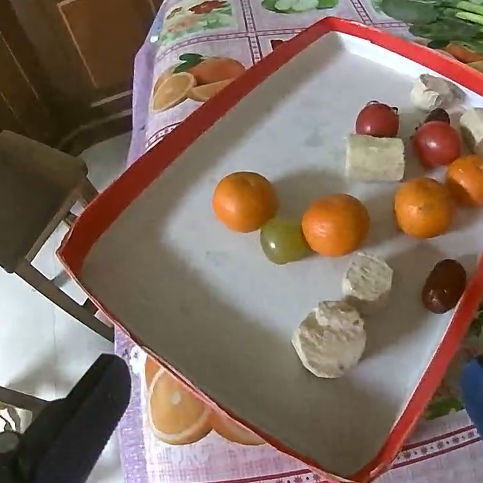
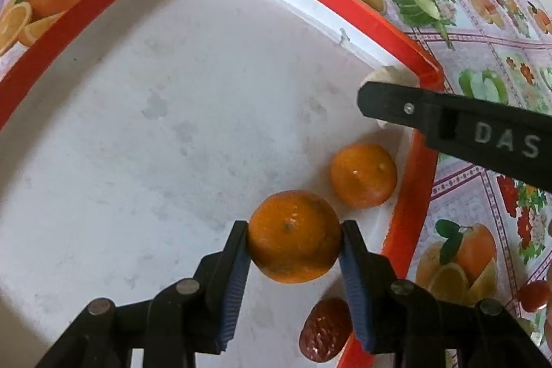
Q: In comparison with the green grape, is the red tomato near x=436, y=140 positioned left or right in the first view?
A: right
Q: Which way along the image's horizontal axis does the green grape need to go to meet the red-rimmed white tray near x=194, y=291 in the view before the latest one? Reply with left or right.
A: left
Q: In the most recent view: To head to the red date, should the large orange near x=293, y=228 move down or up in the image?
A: down
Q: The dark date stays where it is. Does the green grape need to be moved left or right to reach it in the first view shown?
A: right
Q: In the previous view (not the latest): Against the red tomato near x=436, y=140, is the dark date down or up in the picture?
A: down
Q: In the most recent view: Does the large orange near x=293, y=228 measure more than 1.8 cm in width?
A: yep
